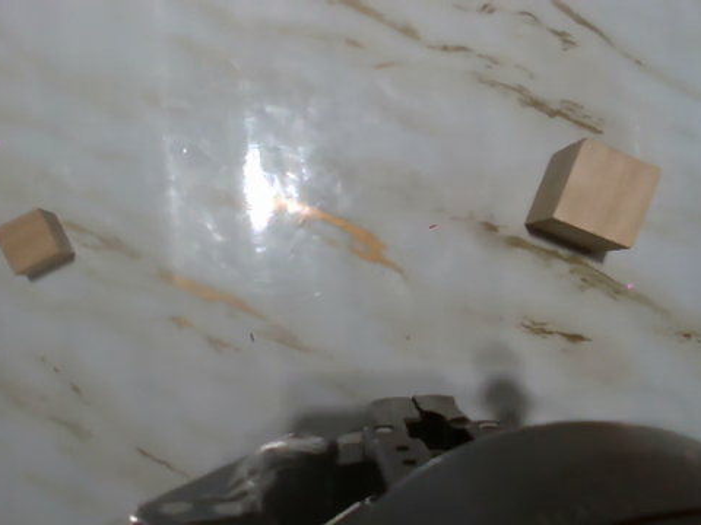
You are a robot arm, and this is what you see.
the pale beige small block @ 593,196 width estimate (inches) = 2.4
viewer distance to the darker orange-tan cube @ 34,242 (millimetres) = 391
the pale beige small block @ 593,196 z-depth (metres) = 0.381
